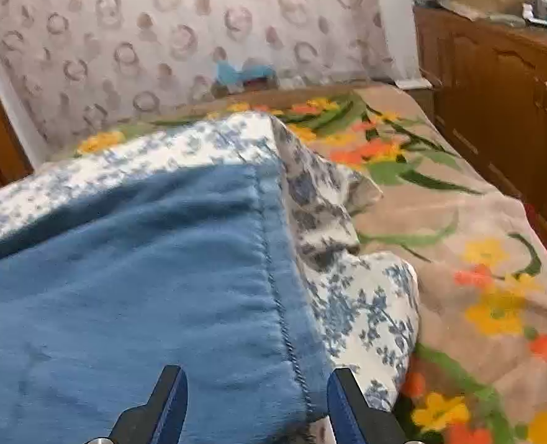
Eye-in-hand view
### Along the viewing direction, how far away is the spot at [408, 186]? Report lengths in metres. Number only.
0.759

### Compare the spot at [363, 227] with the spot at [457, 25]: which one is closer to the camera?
spot at [363, 227]

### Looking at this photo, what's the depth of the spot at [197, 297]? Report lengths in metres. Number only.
0.191

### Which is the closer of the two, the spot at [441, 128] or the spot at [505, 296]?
spot at [505, 296]

